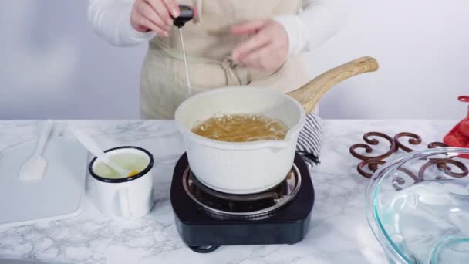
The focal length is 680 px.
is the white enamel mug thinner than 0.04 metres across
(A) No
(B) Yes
(A)
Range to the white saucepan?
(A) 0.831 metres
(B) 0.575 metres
(A)
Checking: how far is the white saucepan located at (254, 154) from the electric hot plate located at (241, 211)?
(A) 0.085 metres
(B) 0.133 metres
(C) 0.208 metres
(A)
